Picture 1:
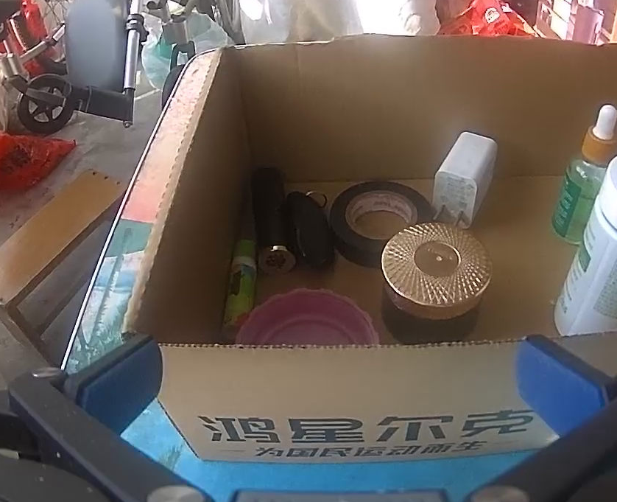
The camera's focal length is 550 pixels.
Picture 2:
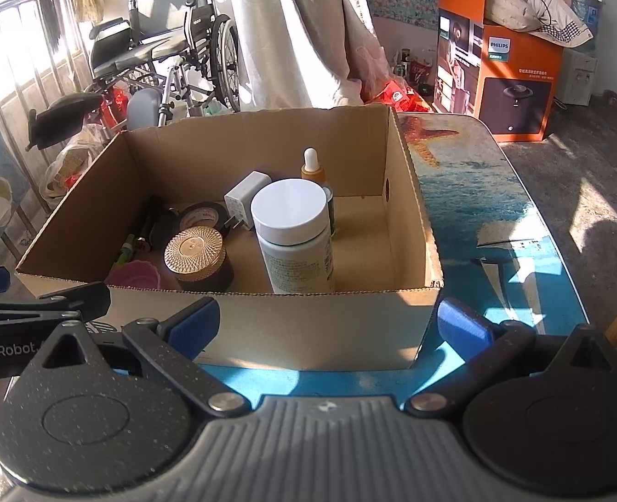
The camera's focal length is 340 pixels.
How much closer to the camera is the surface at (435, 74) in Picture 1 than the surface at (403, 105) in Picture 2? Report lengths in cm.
104.9

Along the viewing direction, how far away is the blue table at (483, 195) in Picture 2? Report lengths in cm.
38.9

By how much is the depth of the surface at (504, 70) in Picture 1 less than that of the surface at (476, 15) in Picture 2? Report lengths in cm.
64.3

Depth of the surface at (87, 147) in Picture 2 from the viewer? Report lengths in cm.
125.8

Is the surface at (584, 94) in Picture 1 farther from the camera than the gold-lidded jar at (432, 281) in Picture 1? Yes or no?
Yes

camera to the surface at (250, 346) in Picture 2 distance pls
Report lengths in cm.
23.8

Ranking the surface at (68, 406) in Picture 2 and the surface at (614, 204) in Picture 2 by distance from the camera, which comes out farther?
surface at (614, 204) in Picture 2

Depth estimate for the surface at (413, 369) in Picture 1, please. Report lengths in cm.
18.8

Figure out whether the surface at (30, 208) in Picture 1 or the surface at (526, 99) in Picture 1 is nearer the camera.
surface at (526, 99) in Picture 1

